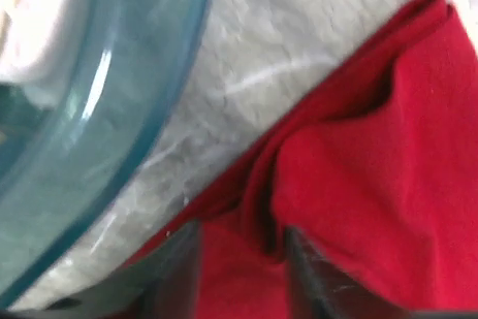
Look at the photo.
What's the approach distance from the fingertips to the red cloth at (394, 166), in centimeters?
3.4 centimeters
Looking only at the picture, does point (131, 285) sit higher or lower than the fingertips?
lower
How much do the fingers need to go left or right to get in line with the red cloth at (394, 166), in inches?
right by 2.5 inches
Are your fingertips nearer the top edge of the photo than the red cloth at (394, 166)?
no
